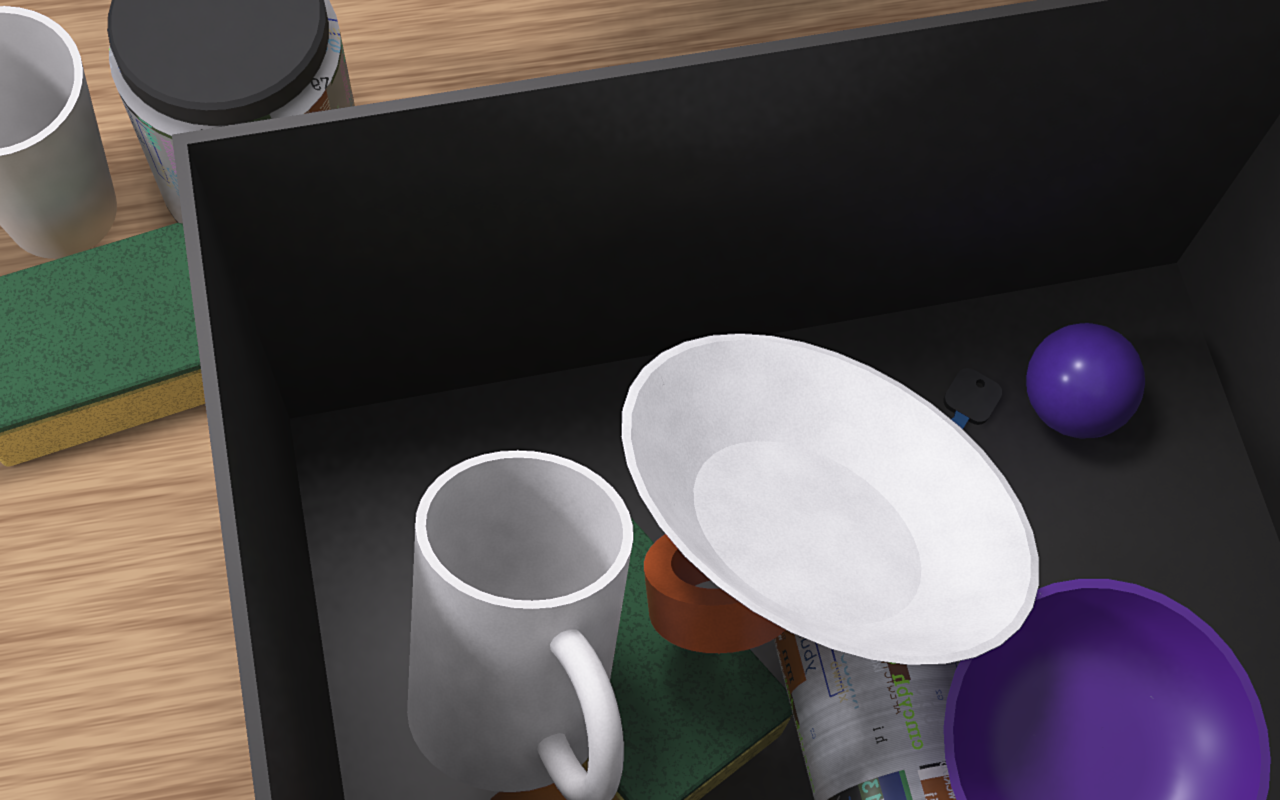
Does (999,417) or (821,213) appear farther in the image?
(999,417)

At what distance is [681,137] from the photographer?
587 mm

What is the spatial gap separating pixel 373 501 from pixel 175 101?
17.7cm

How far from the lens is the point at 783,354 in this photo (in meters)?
0.605

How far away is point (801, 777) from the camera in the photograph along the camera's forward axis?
0.679 metres

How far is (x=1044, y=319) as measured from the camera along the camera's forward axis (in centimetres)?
76.2

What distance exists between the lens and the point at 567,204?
61.3 cm

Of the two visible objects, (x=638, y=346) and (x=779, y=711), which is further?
(x=638, y=346)

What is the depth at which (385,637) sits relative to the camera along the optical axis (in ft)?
2.278

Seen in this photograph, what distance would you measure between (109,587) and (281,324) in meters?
0.139

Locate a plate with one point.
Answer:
[830,499]

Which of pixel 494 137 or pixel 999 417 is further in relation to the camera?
pixel 999 417

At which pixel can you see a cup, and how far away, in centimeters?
(62, 159), 68.6 centimeters

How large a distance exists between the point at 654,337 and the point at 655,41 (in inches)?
6.40

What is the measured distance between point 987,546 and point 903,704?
5.9 cm

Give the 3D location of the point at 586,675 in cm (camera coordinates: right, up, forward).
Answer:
(-1.5, -7.8, 49.9)

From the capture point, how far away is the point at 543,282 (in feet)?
2.177

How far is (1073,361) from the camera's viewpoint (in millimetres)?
705

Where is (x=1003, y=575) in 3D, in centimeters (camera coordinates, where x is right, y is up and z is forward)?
(11.7, -5.6, 56.3)
